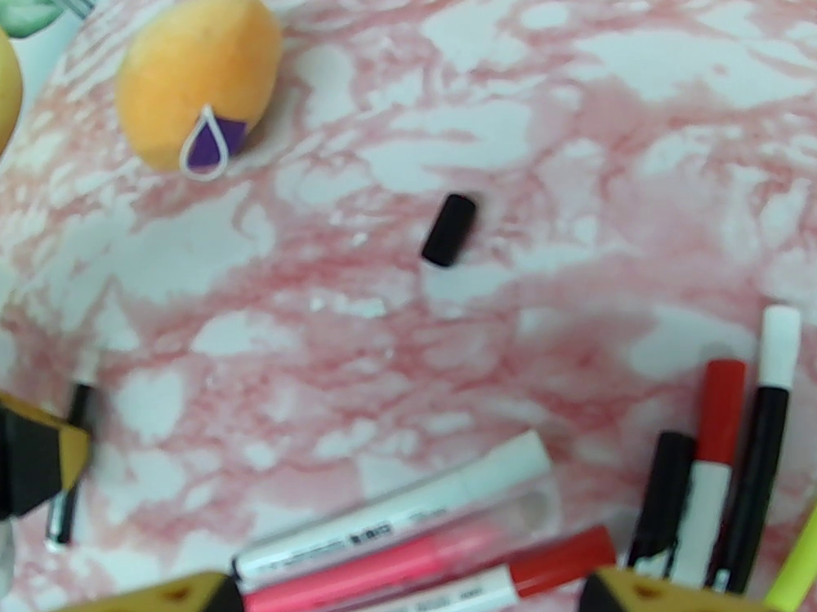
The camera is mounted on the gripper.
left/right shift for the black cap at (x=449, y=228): Right: 0.014 m
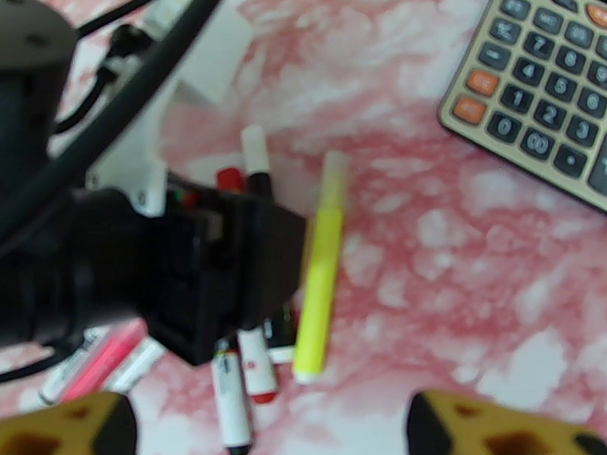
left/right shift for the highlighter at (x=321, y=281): Right: 0.025 m
